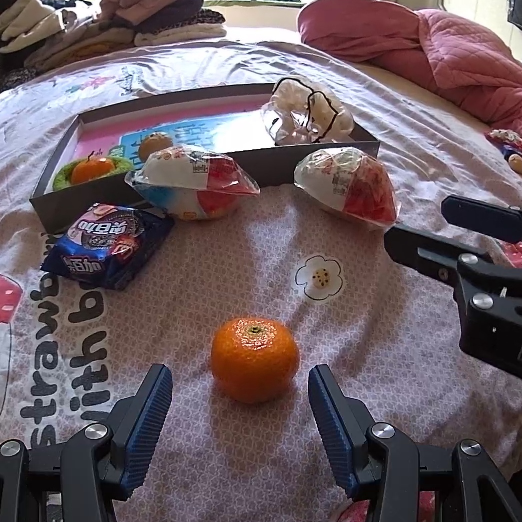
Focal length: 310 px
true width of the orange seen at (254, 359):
3.9 cm.
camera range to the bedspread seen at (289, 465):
11.7 cm.
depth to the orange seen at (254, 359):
12.5 cm.
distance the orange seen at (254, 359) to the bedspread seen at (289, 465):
5.0 cm.
